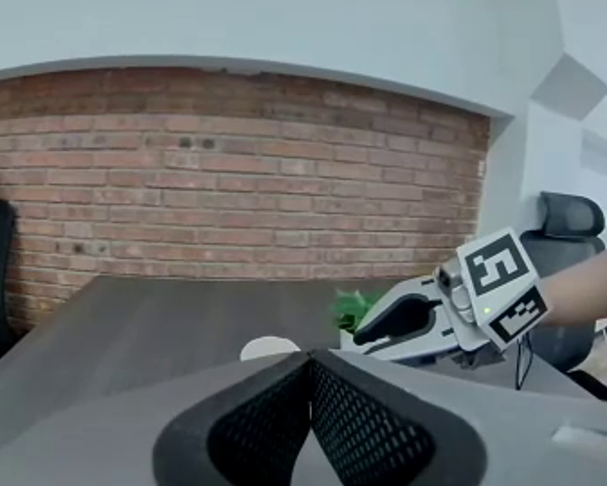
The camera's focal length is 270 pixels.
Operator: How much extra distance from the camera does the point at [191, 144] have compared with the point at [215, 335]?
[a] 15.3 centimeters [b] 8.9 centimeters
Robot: a
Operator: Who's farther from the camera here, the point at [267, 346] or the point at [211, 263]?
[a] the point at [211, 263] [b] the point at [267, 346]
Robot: a
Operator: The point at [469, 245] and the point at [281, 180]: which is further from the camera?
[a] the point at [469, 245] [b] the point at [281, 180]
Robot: b
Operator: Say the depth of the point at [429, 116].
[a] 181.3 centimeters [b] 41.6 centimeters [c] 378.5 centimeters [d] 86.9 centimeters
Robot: d
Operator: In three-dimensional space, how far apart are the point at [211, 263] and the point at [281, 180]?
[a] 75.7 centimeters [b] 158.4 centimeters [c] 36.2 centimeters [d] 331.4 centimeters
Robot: c
